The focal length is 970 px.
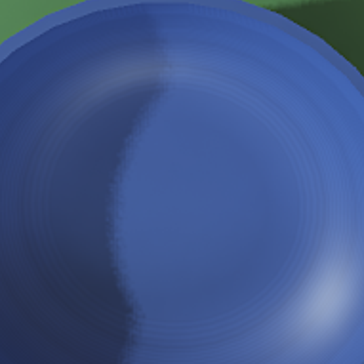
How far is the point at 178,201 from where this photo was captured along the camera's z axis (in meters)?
0.263

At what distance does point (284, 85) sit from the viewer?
24.4 cm

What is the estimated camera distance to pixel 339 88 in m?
0.233

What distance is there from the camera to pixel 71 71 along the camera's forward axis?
9.64 inches

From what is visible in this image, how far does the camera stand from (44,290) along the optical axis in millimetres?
269

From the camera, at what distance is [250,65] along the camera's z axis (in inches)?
9.59

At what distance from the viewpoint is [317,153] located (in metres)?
0.254

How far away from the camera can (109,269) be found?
270mm

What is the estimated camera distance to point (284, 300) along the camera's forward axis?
269 mm
